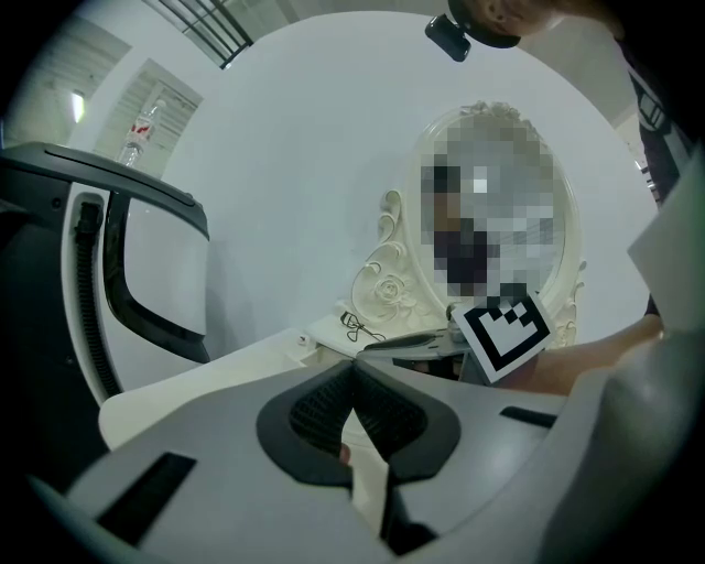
The camera sees the curler at [355, 326] at a depth of thirty-three centimetres.
A straight line from the curler at [355, 326] to the surface at [426, 283] would be eighteen centimetres long.
The surface at [236, 314] sits deeper in the scene than the surface at [421, 296], by eighteen centimetres.
The camera depth at the surface at [399, 245] is thirty-six centimetres.
From the surface at [236, 314] to the surface at [423, 262] it is sixty-two centimetres.
The surface at [426, 283] sits thirty-four centimetres from the camera.
